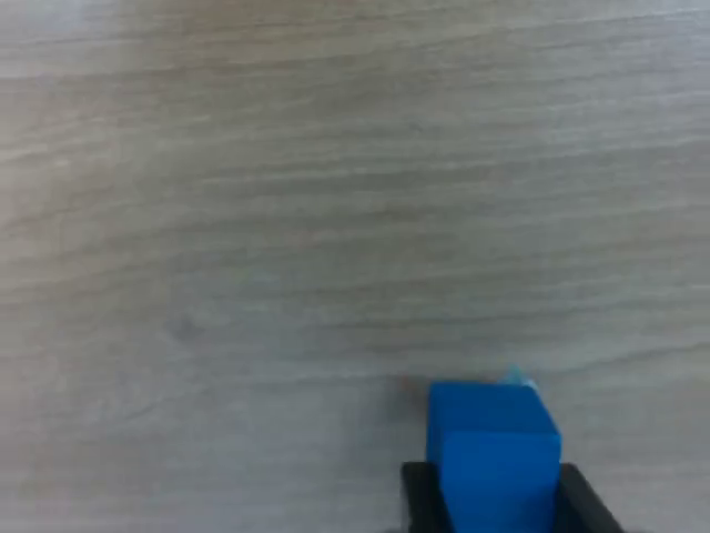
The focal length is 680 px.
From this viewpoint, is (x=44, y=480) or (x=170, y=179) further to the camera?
(x=44, y=480)

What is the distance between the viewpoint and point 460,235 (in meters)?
0.169

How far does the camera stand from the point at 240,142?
0.162 m

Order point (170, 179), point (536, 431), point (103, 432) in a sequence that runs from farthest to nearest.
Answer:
point (103, 432) → point (170, 179) → point (536, 431)

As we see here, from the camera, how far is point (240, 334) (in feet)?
0.582

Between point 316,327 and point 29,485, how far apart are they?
3.68 inches

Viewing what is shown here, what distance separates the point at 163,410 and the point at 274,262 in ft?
0.171

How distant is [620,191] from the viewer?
166 mm

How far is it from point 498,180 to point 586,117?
0.024 m

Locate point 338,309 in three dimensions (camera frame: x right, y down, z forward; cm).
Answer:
(-0.4, 1.1, 17.5)

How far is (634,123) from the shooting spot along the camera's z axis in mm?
161

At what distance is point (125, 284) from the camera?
0.173 metres

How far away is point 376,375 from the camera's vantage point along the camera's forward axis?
0.593 feet

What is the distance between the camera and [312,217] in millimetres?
168

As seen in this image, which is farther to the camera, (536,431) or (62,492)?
(62,492)

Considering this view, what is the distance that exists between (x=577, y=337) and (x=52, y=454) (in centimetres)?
14.5

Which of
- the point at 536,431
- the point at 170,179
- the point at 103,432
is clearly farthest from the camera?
the point at 103,432

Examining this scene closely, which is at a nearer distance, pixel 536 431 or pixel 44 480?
pixel 536 431

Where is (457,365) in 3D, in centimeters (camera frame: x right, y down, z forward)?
(2.8, 2.6, 18.0)

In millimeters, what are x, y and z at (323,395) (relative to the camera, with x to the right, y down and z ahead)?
(-8, 34, 183)

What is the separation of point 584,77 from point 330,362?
0.094 meters

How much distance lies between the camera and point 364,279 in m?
0.173

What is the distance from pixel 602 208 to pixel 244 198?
0.088m
